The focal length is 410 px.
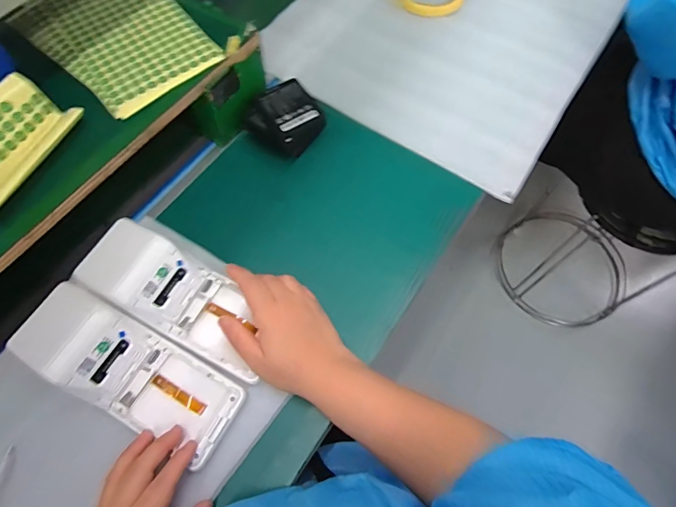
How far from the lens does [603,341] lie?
118.1 cm

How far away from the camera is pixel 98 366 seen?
36.7 cm

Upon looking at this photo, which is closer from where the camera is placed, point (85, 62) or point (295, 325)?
point (295, 325)

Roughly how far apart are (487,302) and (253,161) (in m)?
0.929

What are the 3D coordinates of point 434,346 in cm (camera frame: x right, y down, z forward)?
(25.3, 24.6, 109.0)

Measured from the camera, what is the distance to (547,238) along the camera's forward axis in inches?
46.22

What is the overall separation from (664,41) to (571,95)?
0.441 ft

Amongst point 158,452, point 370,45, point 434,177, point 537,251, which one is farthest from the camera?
point 537,251

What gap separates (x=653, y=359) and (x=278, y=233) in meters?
1.127

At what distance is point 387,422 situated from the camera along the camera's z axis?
35.4 cm

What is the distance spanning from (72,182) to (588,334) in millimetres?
1324

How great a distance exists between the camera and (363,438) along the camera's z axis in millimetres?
353

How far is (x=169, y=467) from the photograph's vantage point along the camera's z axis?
0.340 m

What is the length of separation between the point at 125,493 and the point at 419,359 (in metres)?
0.858

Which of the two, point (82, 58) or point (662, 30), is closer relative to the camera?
point (82, 58)

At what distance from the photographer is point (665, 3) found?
49.6 cm

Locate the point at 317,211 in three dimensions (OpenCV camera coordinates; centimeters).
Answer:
(-2.8, -5.6, 55.2)

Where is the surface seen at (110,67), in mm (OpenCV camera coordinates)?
(-239, -195, 430)

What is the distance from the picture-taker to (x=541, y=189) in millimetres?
1137

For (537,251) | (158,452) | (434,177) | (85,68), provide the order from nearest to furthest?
(158,452) < (85,68) < (434,177) < (537,251)

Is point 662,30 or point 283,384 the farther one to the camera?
point 662,30

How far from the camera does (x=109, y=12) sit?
1.546 ft

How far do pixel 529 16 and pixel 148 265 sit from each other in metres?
0.635
